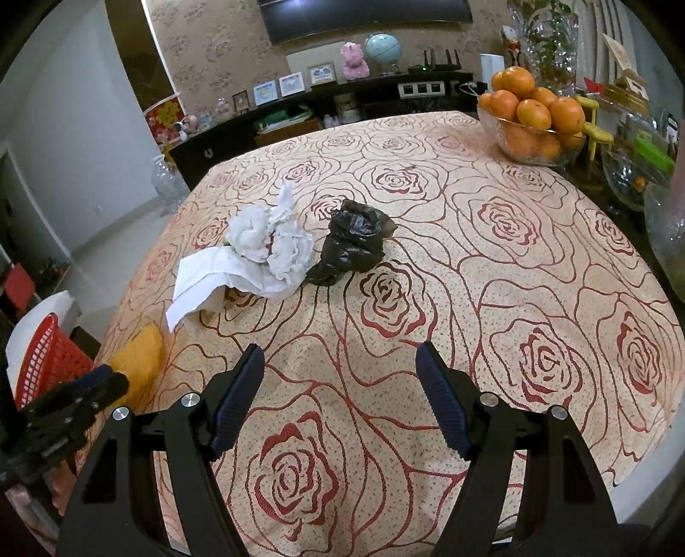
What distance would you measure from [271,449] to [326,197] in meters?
0.272

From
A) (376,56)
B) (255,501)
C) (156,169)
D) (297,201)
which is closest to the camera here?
(255,501)

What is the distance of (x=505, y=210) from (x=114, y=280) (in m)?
1.902

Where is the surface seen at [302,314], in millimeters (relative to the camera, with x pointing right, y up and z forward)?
(-29, -25, 199)

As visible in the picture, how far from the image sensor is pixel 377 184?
30.7 cm

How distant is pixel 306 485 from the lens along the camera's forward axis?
11.4 cm

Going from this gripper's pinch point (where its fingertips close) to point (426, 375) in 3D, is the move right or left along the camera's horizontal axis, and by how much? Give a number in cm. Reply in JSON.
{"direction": "right", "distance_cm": 3.5}

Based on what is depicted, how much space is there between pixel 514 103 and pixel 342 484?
42.1 centimetres

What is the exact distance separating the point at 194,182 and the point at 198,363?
1.482 meters

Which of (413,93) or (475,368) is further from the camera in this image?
(413,93)

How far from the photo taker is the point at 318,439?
0.134m

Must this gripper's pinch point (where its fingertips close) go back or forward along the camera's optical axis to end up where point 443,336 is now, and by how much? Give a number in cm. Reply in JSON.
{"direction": "forward", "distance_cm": 3.1}

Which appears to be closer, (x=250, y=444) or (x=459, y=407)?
(x=459, y=407)

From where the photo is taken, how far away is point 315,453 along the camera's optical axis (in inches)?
5.02

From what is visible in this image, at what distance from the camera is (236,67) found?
3.792ft

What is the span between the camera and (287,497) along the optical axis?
0.362 ft

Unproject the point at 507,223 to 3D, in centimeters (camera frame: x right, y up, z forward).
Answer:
(16.2, 5.7, 21.3)

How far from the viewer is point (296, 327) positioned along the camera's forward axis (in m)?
0.192

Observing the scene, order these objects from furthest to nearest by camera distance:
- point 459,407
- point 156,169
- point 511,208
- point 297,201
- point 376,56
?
point 156,169, point 376,56, point 297,201, point 511,208, point 459,407

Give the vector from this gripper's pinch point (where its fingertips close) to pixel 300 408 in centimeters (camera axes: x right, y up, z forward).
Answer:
(-2.5, -4.1, 2.0)

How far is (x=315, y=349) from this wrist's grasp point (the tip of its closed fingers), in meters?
0.051

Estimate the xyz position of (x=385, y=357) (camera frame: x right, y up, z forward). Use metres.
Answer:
(0.028, -0.047, 0.160)

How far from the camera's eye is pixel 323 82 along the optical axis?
1.021 m

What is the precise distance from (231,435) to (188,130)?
165.6 centimetres

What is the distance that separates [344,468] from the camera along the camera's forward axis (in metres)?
0.119

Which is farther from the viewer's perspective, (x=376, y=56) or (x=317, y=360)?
(x=376, y=56)

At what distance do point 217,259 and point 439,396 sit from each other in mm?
181
